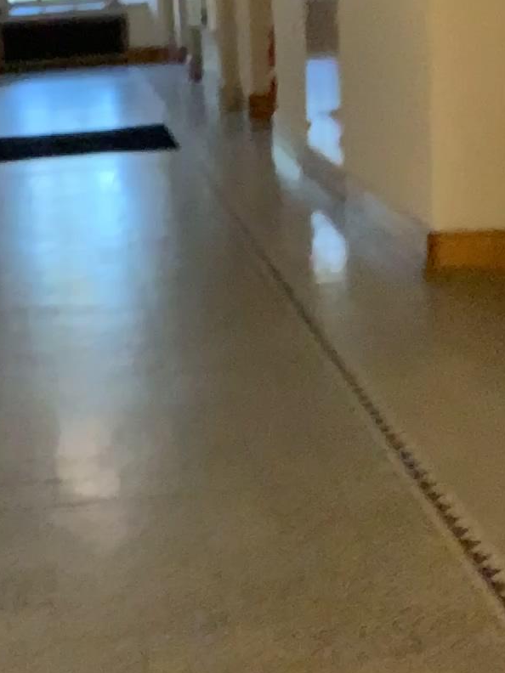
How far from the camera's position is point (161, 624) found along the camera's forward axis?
3114 mm

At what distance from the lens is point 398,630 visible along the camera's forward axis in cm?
303

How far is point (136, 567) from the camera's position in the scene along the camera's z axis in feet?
11.2

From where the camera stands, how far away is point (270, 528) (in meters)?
3.61
